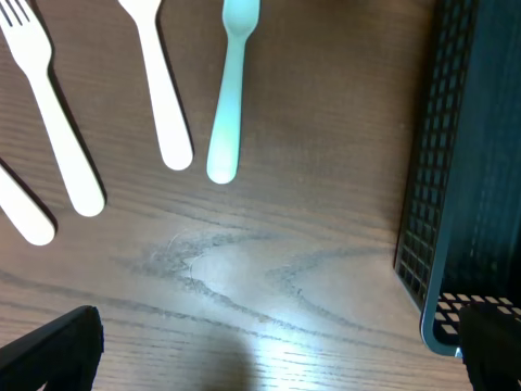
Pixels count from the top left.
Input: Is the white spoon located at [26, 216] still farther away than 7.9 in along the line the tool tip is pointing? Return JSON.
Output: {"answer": false}
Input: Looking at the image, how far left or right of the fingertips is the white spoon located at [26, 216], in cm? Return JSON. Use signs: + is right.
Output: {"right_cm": -19.6}
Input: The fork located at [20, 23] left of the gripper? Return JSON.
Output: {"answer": true}
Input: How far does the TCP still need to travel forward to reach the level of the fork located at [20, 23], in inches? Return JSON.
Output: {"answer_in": 7.7}
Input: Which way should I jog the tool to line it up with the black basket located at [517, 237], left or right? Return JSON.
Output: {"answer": "right"}
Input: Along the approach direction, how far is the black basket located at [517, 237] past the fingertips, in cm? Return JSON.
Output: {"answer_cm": 17.7}
